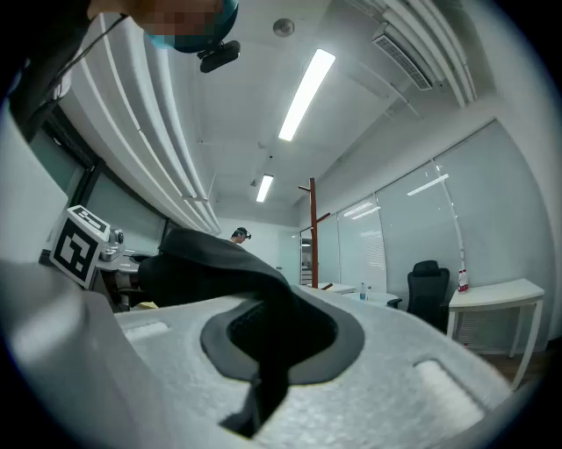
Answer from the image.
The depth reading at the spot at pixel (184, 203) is 2.2m.
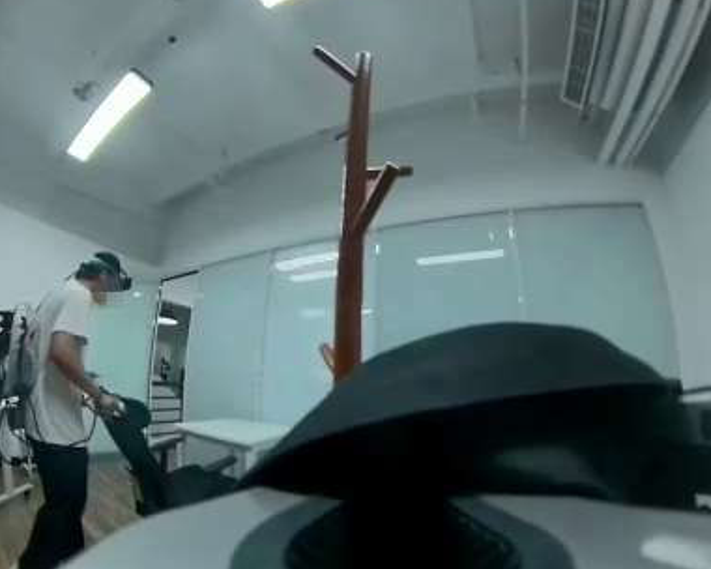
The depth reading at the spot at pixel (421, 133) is 2.6m.
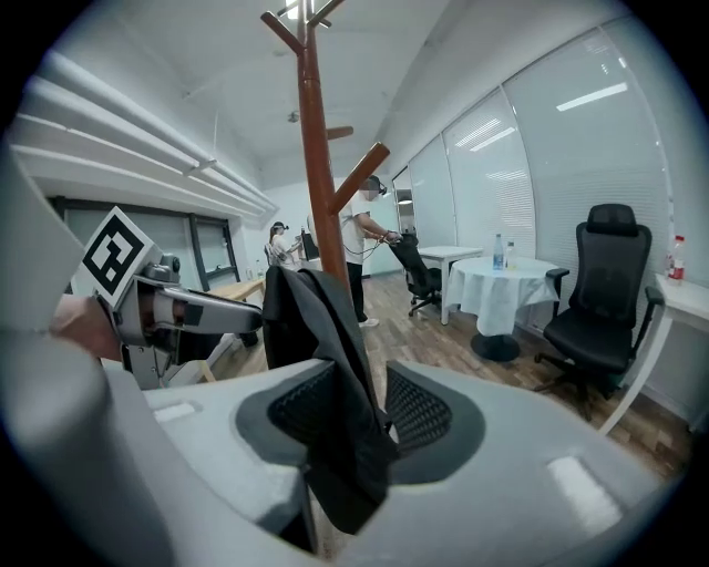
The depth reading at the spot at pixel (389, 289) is 3.2m.
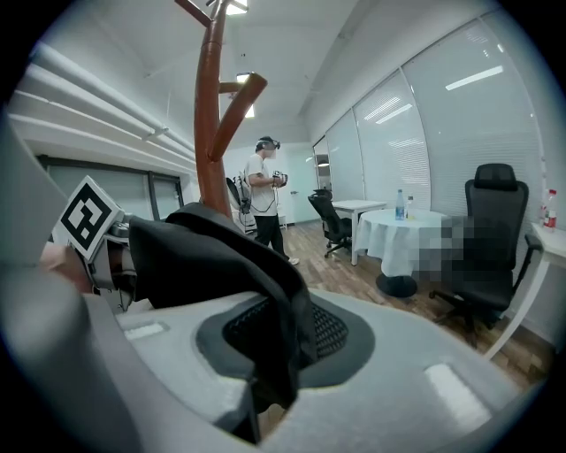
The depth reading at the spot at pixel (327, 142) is 2.8m.
